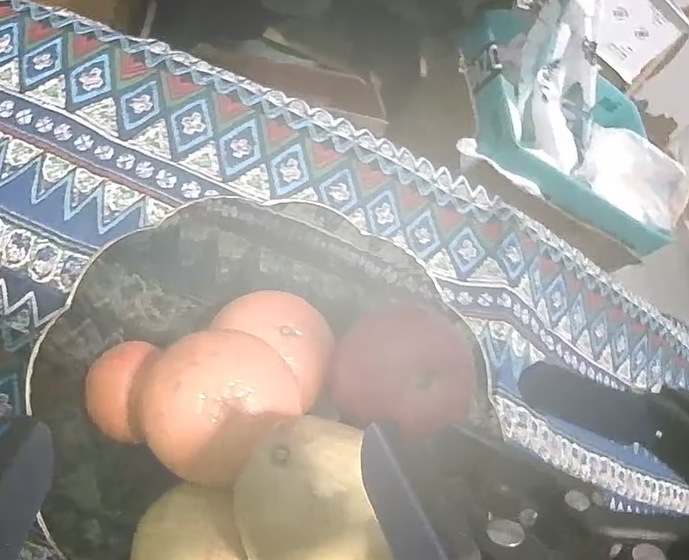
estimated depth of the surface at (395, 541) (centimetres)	9.4
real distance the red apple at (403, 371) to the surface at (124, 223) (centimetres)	18.1
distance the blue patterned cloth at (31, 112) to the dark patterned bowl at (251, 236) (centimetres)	16.0
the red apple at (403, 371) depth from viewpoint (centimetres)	22.8
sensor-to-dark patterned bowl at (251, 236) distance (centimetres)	32.8
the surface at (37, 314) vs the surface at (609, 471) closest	surface at (37, 314)
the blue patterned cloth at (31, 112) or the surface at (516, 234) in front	blue patterned cloth at (31, 112)
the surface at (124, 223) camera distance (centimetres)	29.3
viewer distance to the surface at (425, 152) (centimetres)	66.8
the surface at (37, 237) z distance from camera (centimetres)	26.3
